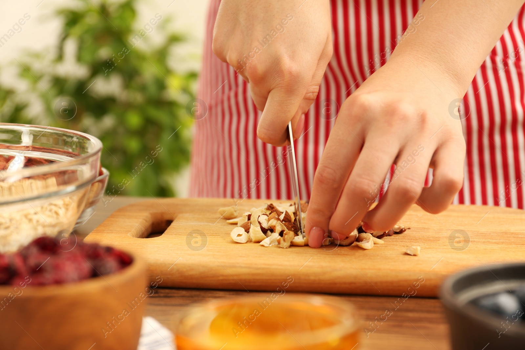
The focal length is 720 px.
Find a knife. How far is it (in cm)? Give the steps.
Position in the image: (295, 179)
Endpoints: (288, 123), (303, 237)
Apparent size = √((303 − 288)² + (237 − 123)²) = 115 px
True size ≈ 9.5 cm
Distance from the camera = focal length × true size / apparent size = 720 × 9.5 / 115 = 59.5 cm
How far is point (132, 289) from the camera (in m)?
0.38
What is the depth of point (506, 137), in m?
0.73
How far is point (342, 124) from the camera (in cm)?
52.1
